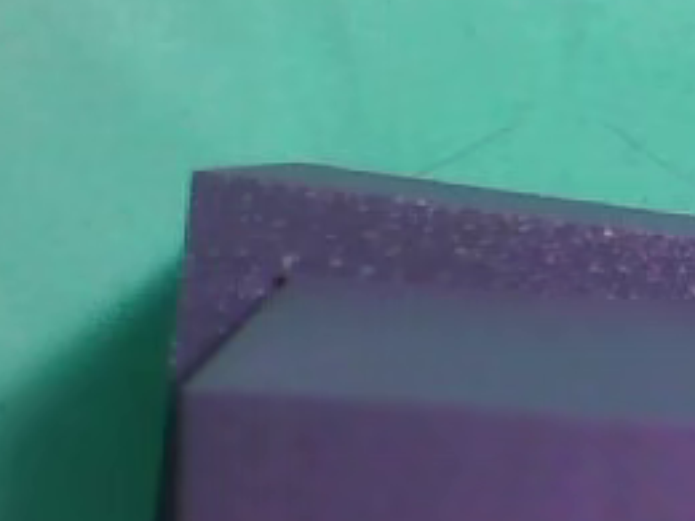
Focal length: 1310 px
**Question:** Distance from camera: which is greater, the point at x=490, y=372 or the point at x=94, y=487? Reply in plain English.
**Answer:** The more distant is the point at x=94, y=487.

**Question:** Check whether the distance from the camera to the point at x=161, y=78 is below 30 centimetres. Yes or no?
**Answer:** Yes.

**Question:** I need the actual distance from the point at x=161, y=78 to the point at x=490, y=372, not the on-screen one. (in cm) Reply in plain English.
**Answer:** It's about 14.1 centimetres.

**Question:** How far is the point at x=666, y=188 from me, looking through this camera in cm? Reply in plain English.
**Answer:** About 22.2 centimetres.

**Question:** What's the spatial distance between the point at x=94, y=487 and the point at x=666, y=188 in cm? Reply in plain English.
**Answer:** Straight line: 11.4 centimetres.

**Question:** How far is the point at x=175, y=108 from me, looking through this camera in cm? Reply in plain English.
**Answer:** It's 23.3 centimetres away.

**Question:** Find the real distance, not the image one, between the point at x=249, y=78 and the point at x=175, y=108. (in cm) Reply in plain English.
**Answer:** approx 1.4 centimetres

